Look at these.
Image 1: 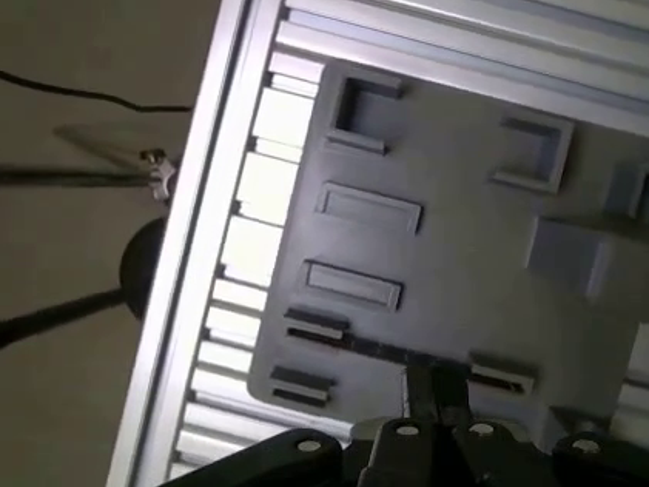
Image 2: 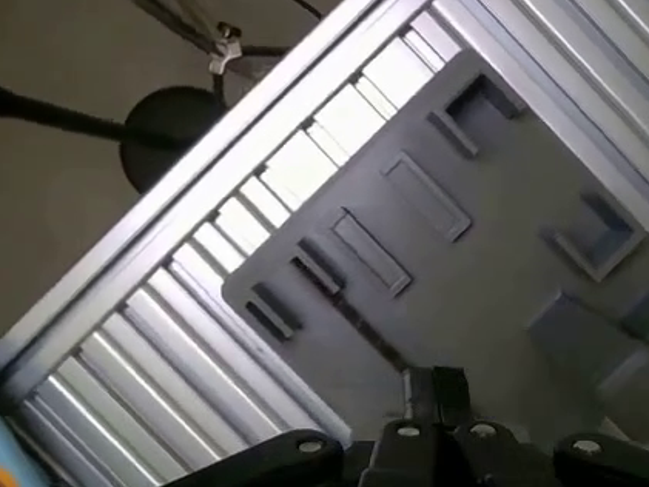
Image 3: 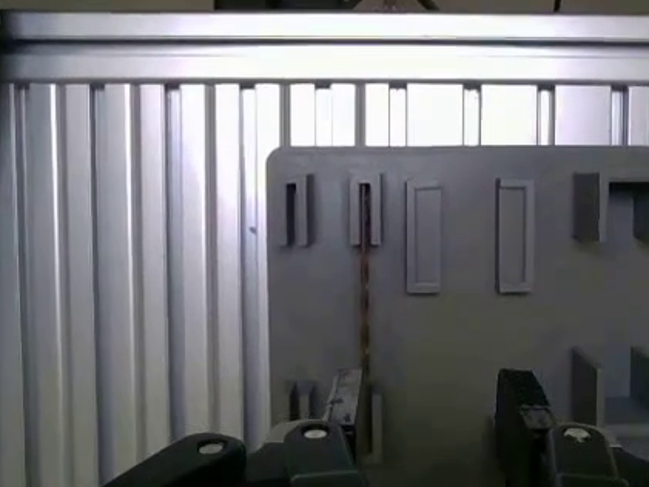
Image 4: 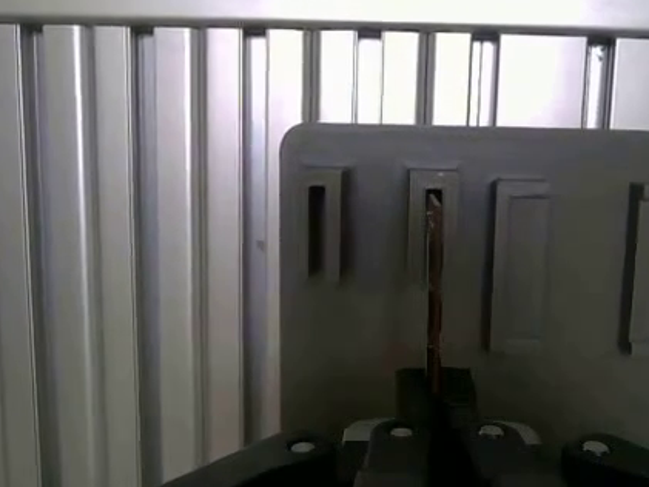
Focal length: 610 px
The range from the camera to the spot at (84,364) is 239 mm.
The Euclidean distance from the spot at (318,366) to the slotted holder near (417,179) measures 76 mm.
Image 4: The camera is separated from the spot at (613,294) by 201 mm.
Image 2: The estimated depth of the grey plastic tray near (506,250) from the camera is 346 mm.
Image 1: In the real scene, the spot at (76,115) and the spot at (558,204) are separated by 1063 mm, point to point.
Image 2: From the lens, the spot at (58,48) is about 1179 mm away.
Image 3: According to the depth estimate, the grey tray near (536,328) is 313 mm from the camera.
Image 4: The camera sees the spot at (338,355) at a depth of 217 mm.
